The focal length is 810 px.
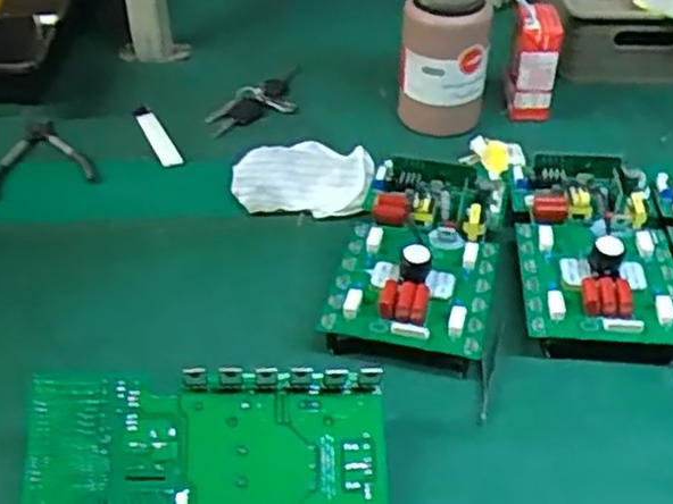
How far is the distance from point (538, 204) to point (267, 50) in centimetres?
45.7

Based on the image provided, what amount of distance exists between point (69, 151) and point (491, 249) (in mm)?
430

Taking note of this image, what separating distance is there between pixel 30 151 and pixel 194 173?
19.4 centimetres

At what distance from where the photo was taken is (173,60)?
3.087 ft

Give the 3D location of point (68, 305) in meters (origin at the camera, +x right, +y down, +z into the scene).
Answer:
(-0.229, 0.046, 0.686)

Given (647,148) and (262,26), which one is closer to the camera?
(647,148)

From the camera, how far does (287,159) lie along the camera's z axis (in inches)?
30.17

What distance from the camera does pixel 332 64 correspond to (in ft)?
3.29

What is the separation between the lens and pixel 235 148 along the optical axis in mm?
809

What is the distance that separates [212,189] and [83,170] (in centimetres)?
13.6

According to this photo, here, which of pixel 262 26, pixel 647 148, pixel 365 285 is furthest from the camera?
pixel 262 26

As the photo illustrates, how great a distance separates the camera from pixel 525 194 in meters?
0.73

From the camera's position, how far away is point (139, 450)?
1.686 feet

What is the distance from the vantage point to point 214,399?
0.53 metres

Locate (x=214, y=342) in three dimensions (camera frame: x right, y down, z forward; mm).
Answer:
(-96, 71, 632)

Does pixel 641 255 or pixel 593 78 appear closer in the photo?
pixel 641 255

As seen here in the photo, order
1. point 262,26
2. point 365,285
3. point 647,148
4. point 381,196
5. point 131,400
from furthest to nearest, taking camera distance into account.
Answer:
point 262,26
point 647,148
point 381,196
point 365,285
point 131,400

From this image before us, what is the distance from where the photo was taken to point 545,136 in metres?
0.87

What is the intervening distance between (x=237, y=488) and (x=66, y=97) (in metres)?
0.55

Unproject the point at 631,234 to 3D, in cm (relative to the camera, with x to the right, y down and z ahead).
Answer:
(24.6, -1.5, 68.2)

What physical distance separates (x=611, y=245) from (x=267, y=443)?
308 mm

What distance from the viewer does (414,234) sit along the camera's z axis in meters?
0.68
